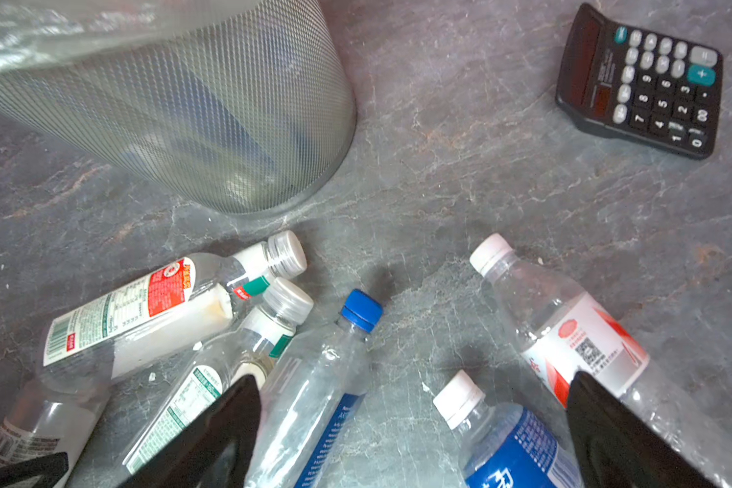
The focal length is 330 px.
L/R offset from the fingertips to the blue-labelled bottle = 6.0 cm right
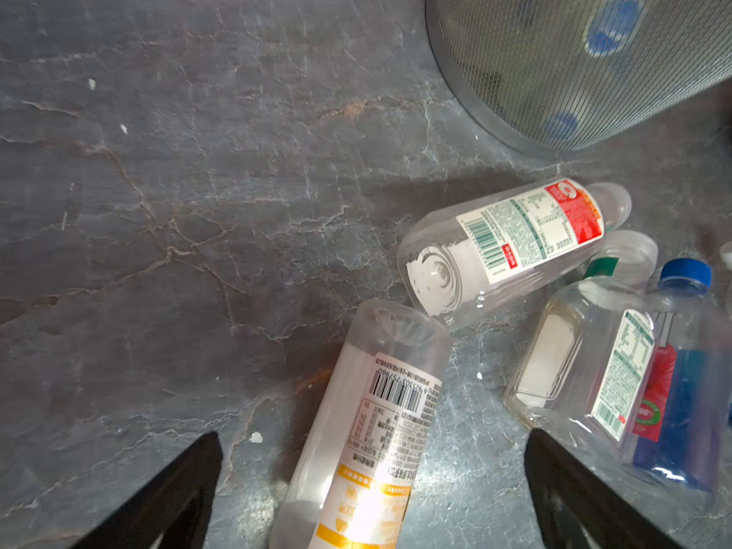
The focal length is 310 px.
L/R offset from the fingertips to the yellow-label bottle at (379, 395) = 0.4 cm right
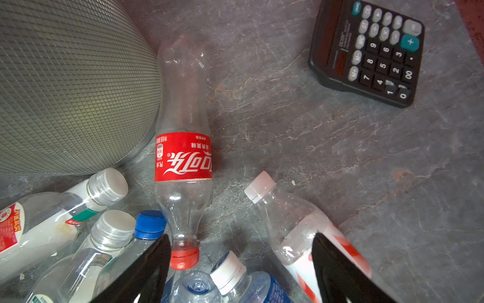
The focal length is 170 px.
L/R offset from the fingertips to the bin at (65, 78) = 12.5 cm left
